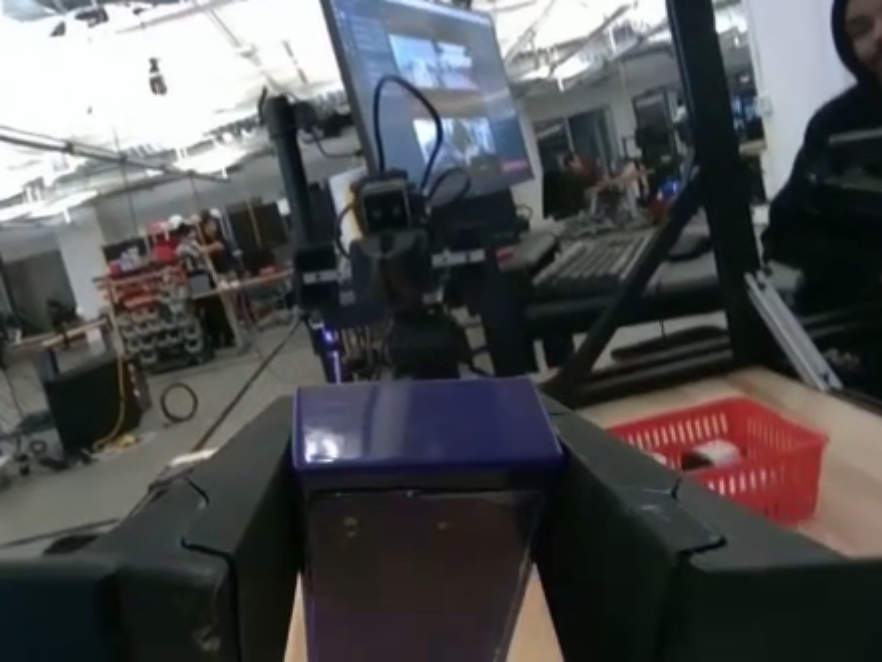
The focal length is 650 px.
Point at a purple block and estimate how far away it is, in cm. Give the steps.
Pixel: (425, 454)
Edges: (305, 520), (538, 520)
Size in pixels = 538 - 305 = 233 px
Physical size ≈ 3.0 cm
Distance from the camera = focal length × physical size / size in pixels = 650 × 3.0 / 233 = 8.4 cm
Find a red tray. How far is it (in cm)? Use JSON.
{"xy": [770, 482], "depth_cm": 43.8}
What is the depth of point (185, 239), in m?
5.125
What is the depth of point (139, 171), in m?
5.027
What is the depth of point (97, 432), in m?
4.164
